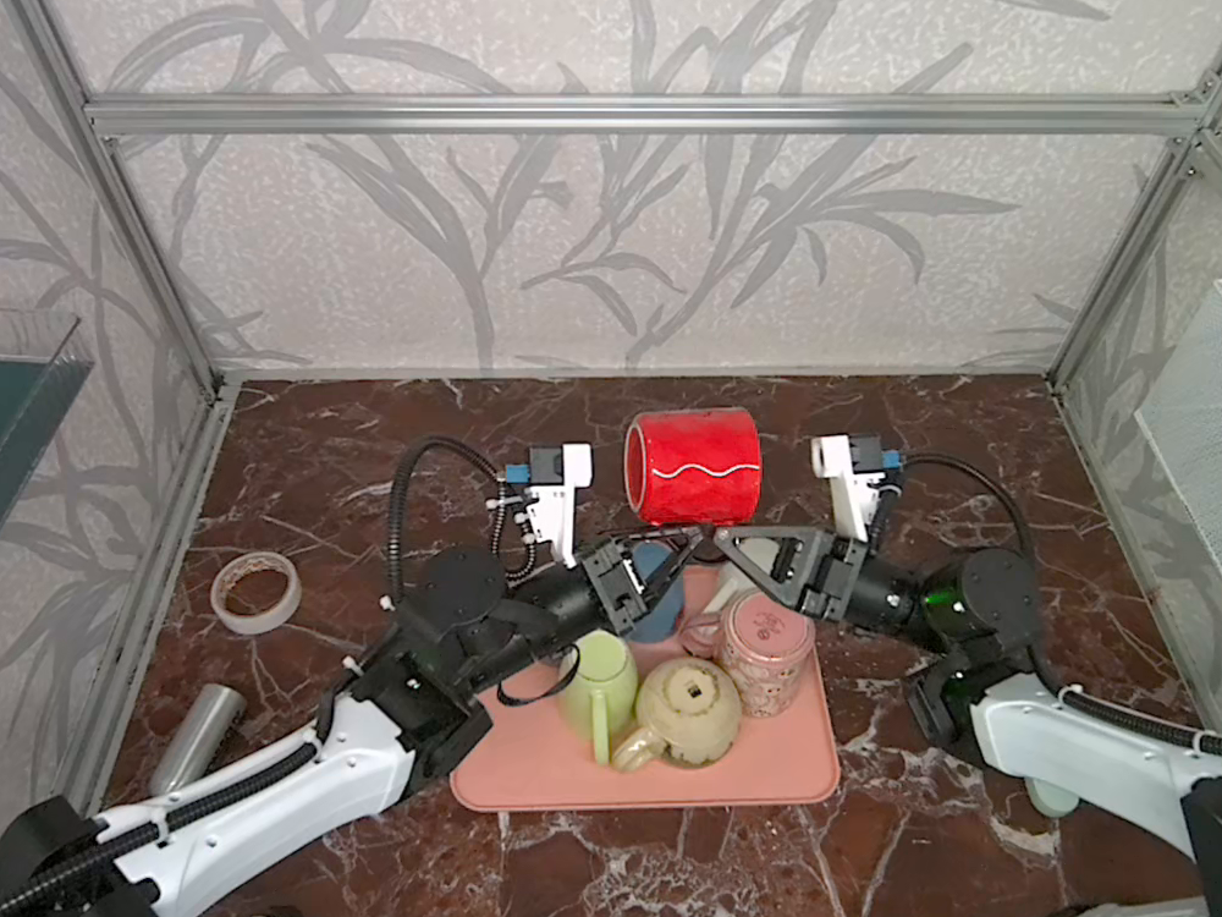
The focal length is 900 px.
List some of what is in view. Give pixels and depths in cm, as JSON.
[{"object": "tape roll", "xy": [274, 618], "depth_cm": 98.7}]
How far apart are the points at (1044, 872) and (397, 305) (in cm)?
96.9
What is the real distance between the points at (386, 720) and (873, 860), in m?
0.514
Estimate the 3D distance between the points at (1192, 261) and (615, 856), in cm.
91.6
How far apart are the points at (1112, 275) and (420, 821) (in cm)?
103.4
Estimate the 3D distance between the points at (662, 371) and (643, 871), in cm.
66.7
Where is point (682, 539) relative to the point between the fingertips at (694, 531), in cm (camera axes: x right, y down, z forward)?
-1.0, 0.6, -0.9
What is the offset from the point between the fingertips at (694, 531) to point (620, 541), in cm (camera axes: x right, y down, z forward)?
-5.8, 0.4, -3.6
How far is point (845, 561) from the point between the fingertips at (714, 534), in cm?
10.2
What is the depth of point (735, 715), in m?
0.857
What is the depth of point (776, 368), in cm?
127.4
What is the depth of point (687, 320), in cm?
122.9
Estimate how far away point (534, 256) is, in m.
1.140
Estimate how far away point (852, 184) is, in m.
1.069
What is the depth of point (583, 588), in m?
0.644
